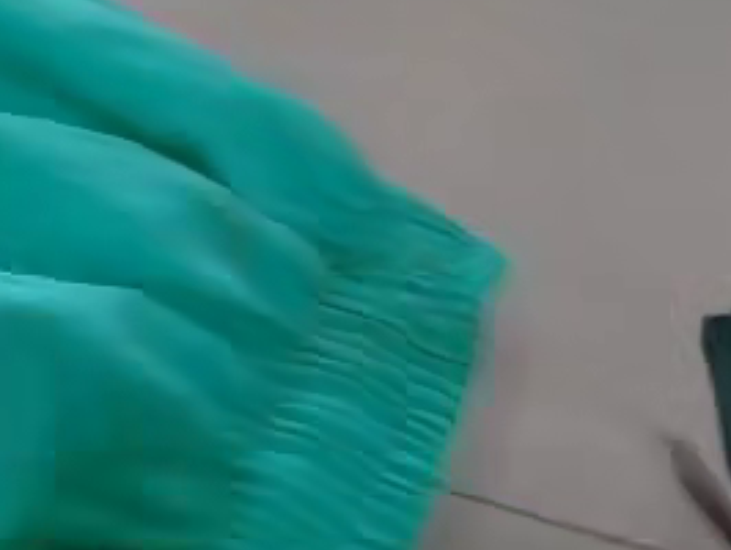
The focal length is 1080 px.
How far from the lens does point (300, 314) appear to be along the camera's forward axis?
16.2 centimetres

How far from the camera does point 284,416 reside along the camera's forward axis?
0.489 ft

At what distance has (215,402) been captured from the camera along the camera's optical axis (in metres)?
0.14

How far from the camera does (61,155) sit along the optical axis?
161 mm

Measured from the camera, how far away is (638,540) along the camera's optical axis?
6.61 inches

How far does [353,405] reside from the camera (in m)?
0.16

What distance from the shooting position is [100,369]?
0.14m

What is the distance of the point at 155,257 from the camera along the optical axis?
15.3 centimetres

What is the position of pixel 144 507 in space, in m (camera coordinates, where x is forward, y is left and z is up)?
(0.131, 0.028, -0.029)

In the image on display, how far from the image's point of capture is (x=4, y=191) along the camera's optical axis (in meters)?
0.16
